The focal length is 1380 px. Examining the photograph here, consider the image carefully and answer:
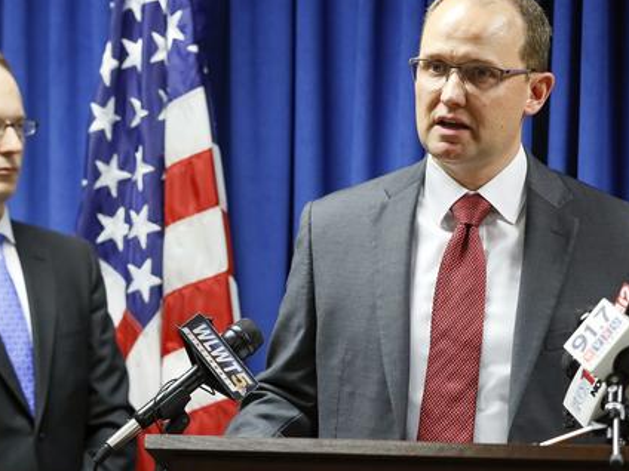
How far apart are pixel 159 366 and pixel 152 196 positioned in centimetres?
54

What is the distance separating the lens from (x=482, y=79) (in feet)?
9.02

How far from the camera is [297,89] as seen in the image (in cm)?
459

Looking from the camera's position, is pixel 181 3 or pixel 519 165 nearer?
pixel 519 165

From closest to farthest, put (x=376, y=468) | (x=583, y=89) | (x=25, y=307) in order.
(x=376, y=468)
(x=25, y=307)
(x=583, y=89)

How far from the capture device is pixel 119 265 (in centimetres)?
439

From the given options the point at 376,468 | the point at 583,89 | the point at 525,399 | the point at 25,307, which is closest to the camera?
the point at 376,468

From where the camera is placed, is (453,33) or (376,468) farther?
(453,33)

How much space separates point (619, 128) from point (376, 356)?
192 cm

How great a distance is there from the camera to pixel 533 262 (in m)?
2.70

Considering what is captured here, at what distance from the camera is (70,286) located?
3.66 m

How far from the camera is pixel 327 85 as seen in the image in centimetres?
465

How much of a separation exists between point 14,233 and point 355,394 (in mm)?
1353

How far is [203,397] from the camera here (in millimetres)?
4304

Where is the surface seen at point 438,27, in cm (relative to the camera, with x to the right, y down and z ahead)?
(25, -42, 277)

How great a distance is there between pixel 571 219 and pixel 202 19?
196 centimetres

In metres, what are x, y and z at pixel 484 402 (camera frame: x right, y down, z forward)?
(0.33, 0.32, 2.64)

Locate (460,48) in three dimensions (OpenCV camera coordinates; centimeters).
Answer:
(29, -37, 274)

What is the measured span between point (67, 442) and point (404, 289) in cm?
120

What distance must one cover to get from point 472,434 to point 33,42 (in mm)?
2790

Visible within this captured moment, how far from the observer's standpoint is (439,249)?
279cm

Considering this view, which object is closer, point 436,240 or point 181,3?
point 436,240

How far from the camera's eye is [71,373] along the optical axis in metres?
3.56
